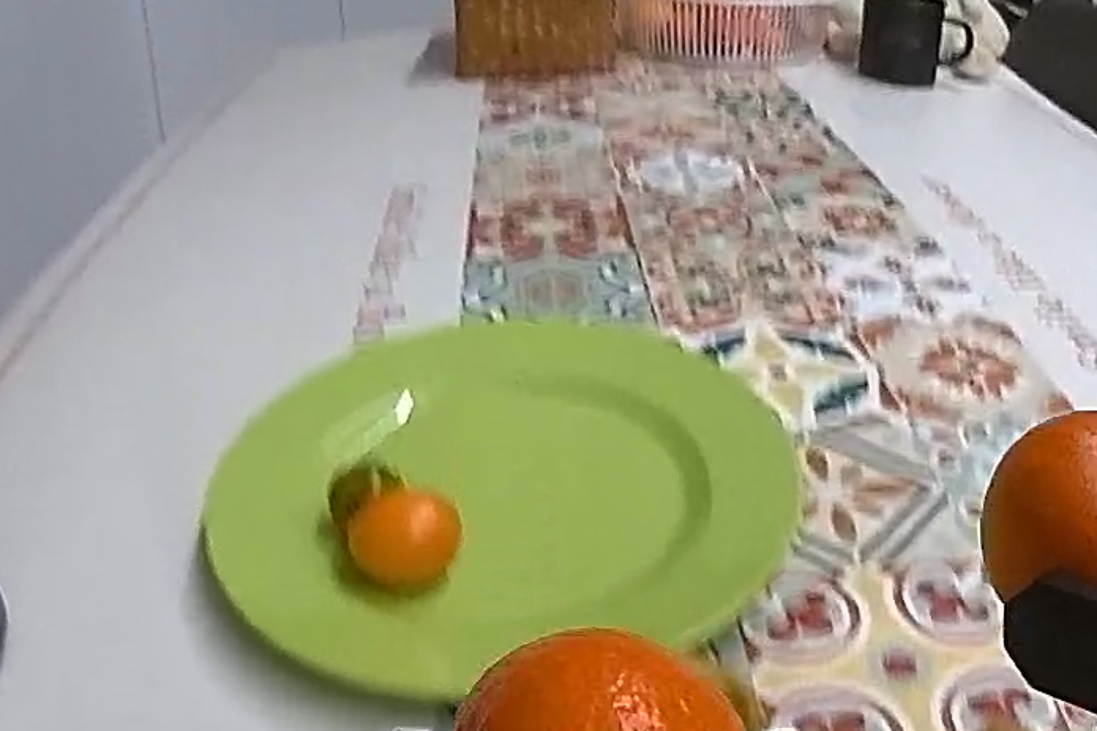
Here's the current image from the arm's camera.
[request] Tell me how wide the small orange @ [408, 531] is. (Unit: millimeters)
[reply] 37 mm.
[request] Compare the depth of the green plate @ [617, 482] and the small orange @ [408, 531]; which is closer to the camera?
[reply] The small orange.
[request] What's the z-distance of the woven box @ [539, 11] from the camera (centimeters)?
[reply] 85.6 cm.
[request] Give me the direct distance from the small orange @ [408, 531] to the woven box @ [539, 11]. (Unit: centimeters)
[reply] 72.9 cm.
